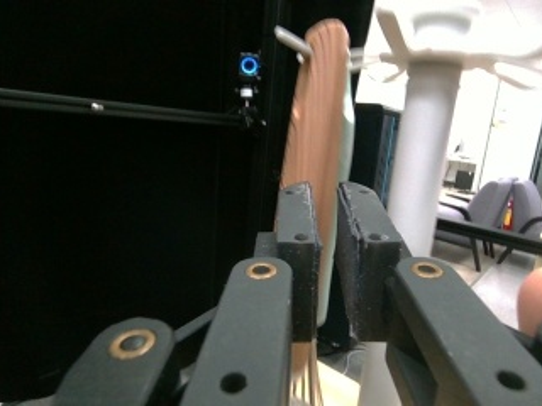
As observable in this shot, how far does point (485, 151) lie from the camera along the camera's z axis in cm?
417.5

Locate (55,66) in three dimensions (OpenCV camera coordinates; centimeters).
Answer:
(-52.8, -33.6, 94.9)

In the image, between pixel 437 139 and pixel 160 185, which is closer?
pixel 437 139

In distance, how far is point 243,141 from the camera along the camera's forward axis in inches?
56.32

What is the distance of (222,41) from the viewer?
1.276 m

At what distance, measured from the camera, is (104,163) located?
109.1 cm

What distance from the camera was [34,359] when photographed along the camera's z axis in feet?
3.609

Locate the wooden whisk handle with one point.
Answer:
(317, 109)

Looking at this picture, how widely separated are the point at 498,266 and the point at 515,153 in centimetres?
169.0

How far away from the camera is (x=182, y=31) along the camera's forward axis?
1.166m

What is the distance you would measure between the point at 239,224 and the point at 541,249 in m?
1.038

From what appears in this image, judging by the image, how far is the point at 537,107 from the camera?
12.438 ft

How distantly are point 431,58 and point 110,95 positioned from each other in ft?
3.548

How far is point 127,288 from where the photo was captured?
1.248 metres

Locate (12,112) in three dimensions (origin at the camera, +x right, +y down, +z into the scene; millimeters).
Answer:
(-605, -214, 916)

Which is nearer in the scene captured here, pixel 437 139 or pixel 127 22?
pixel 437 139

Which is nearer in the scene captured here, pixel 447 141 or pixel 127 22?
pixel 447 141

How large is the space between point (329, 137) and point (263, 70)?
1332 mm
